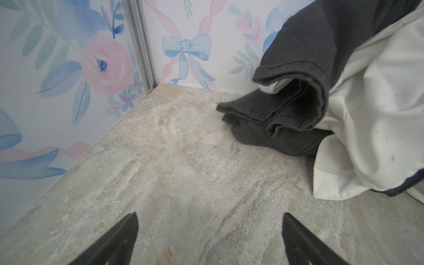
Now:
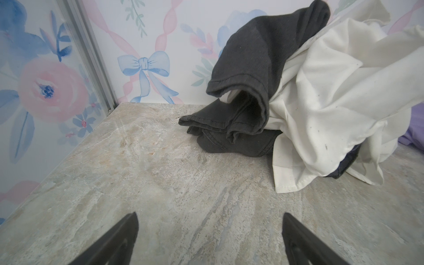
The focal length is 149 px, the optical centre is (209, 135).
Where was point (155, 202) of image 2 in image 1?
[188, 181]
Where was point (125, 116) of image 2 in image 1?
[163, 96]
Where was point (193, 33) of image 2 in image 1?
[240, 16]
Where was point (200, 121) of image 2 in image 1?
[238, 109]
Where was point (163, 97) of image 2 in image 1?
[199, 81]
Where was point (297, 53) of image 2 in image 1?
[370, 42]
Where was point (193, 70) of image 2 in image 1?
[234, 56]
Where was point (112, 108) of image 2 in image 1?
[152, 88]
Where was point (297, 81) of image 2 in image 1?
[366, 75]
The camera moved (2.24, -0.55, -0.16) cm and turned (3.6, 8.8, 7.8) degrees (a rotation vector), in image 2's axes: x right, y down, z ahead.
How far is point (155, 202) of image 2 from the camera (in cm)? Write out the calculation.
Match in image 1: (188, 181)
Lens distortion: small, but non-square pixels can throw off triangulation
Estimated depth ≈ 21.8 cm
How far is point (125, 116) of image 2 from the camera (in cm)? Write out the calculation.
Match in image 1: (163, 96)
Lens distortion: small
Without the rotation = (163, 96) rotated by (-3.6, -8.8, -7.8) degrees = (133, 112)
Disparity in x = 133 − 125 = 8 px, too small to triangulate
Estimated depth ≈ 38.9 cm
